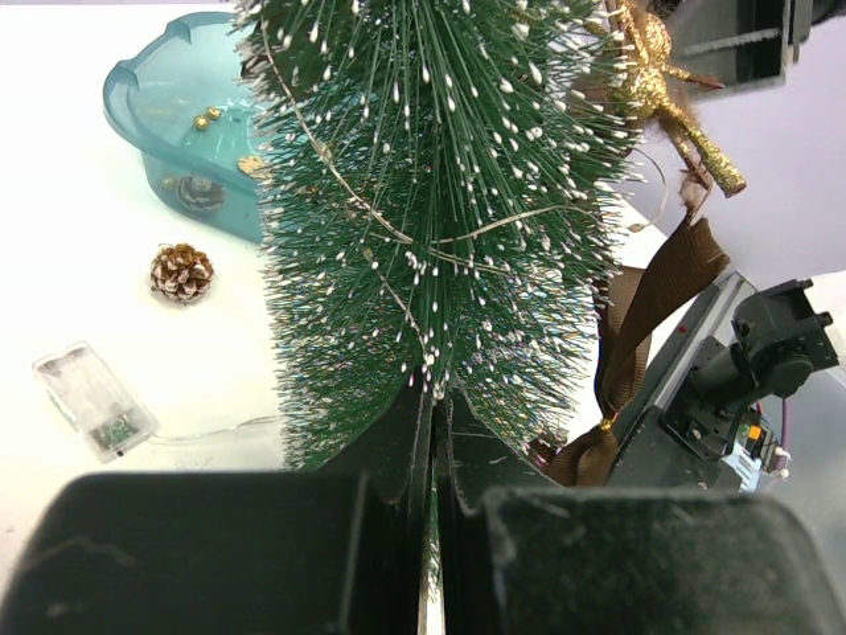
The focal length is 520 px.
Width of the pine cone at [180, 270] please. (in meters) 0.042
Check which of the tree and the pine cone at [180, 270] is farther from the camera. pine cone
